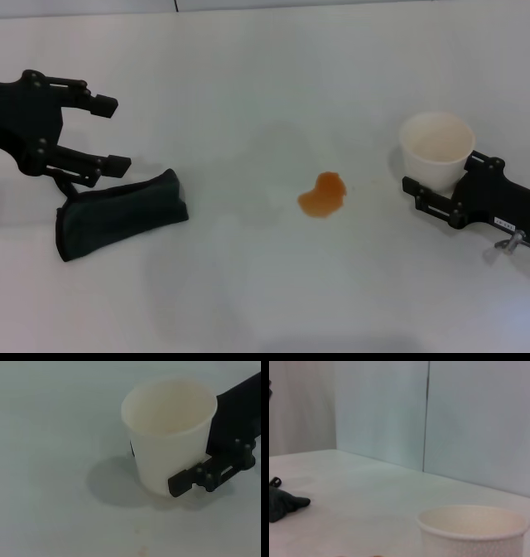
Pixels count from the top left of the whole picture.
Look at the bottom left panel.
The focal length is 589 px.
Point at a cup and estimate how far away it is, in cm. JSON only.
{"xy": [169, 436], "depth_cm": 46.4}
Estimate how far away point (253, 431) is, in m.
0.508
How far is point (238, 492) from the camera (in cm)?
53.4
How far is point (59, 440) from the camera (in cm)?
58.8
